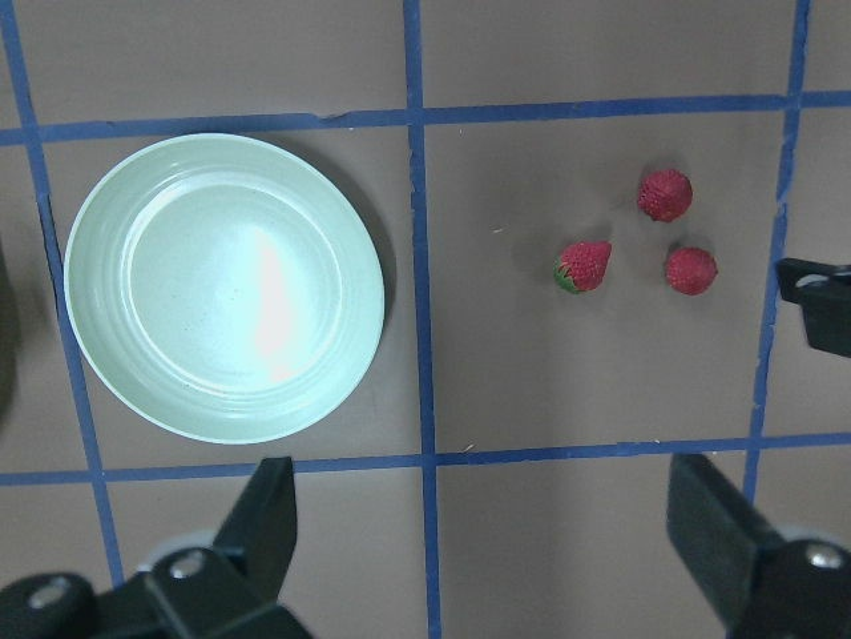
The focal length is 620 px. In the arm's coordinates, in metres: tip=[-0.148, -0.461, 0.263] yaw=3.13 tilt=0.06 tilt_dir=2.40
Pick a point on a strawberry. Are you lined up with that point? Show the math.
Strawberry: at (580, 266)
Where the gripper would land: (443, 277)
Gap right in the image: about 0.085 m
Gap up in the image: about 0.010 m
Image right, in the arm's axes = (cos(yaw), sin(yaw)) = (cos(3.13), sin(3.13)) = (-1.000, 0.012)
Image up, in the arm's axes = (-sin(yaw), cos(yaw)) = (-0.012, -1.000)
Move = gap right * image right + gap up * image up = 0.085 * (-1.000, 0.012) + 0.010 * (-0.012, -1.000) = (-0.085, -0.009) m
New position = tip + move = (-0.148, -0.461) + (-0.085, -0.009) = (-0.233, -0.470) m
Length of the move = sqrt((-0.085)^2 + (-0.009)^2) = 0.085 m
Lined up (within 0.02 m)? 0.085 >= 0.02, so no
